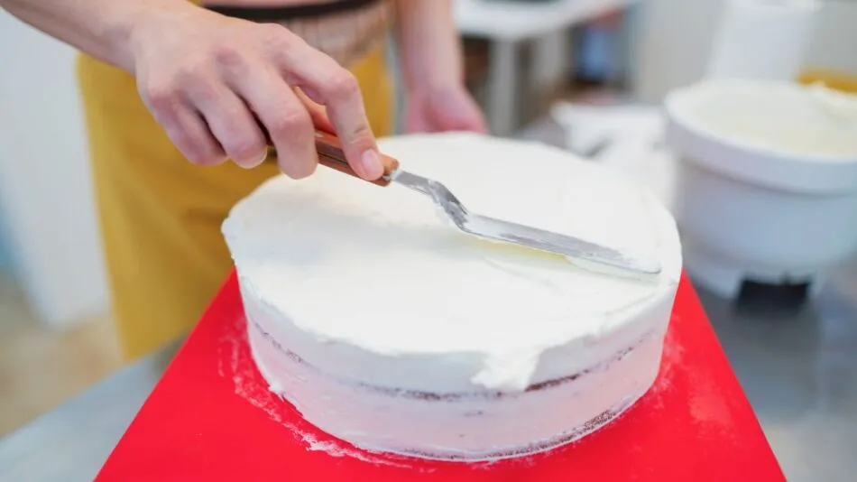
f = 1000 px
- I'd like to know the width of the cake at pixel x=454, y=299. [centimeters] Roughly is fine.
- 23 cm.
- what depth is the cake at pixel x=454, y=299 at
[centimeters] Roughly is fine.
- 52 cm.
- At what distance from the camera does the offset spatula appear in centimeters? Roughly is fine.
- 56 cm.
